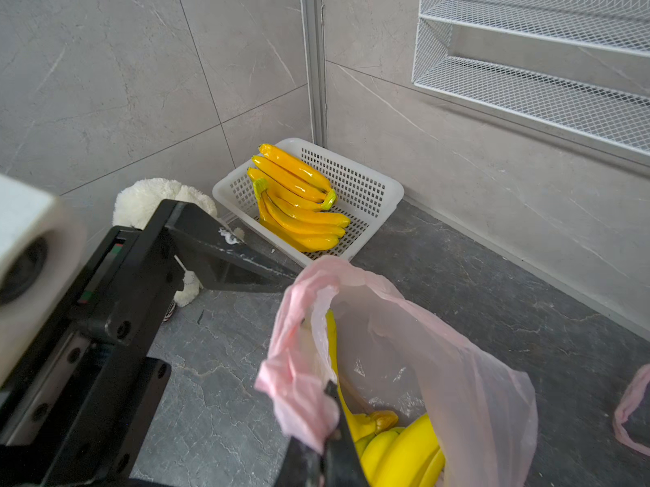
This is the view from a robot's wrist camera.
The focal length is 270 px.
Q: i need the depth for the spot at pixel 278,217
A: approx. 58.4 cm
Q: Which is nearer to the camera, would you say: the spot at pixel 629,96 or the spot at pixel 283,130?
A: the spot at pixel 629,96
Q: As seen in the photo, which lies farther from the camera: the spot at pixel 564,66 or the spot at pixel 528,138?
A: the spot at pixel 528,138
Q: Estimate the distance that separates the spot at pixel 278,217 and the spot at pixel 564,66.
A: approx. 51.3 cm
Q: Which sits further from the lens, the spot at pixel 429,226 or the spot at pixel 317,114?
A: the spot at pixel 317,114
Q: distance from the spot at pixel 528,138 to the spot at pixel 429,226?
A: approx. 23.3 cm
